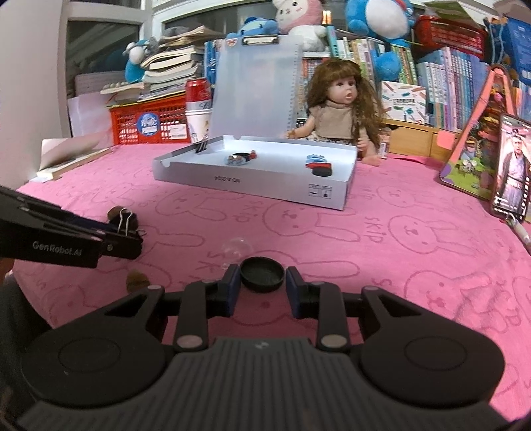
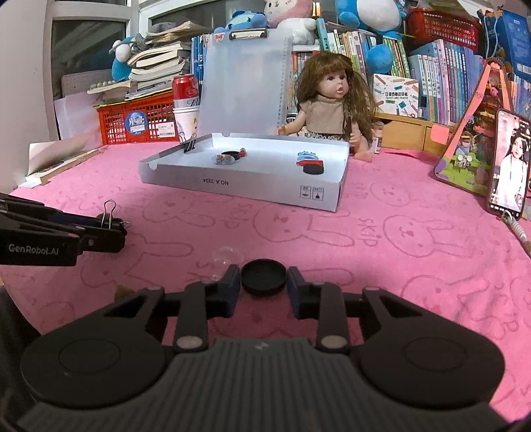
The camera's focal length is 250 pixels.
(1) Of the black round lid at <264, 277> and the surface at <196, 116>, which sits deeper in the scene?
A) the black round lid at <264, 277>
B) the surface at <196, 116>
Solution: B
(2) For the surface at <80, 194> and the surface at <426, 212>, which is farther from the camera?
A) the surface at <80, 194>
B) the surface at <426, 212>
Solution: A
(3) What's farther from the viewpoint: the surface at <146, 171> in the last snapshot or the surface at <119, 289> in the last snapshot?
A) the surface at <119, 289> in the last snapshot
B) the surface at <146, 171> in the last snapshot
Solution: B
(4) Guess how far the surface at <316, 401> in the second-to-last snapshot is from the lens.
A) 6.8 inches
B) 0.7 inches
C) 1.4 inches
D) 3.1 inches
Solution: C
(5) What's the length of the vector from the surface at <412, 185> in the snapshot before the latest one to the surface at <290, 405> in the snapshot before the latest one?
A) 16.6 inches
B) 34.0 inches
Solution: A
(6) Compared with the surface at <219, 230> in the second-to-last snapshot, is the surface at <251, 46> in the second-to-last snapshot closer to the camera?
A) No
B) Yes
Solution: A
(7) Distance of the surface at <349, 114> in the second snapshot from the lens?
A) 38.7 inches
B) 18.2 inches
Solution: B
